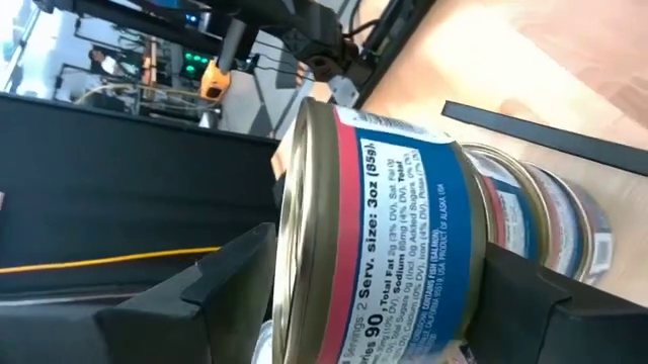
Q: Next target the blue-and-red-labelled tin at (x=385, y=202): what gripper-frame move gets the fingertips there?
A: 0.3 cm to the right, 2.6 cm up and 2.8 cm back
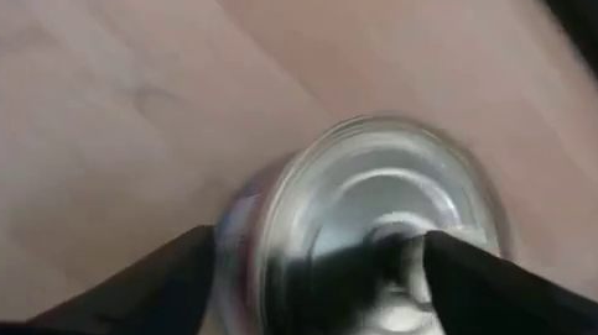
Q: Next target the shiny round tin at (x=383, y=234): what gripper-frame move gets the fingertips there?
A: 1.5 cm to the right, 0.3 cm up and 0.1 cm back
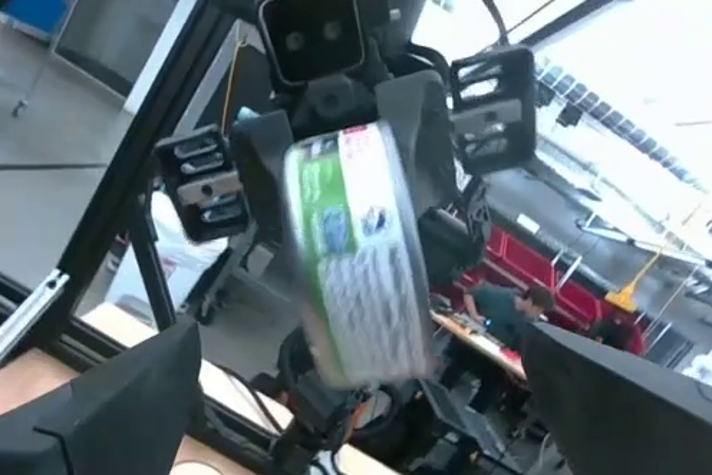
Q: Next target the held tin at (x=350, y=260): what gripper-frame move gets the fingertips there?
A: 0.2 cm to the left, 1.3 cm up and 1.9 cm forward
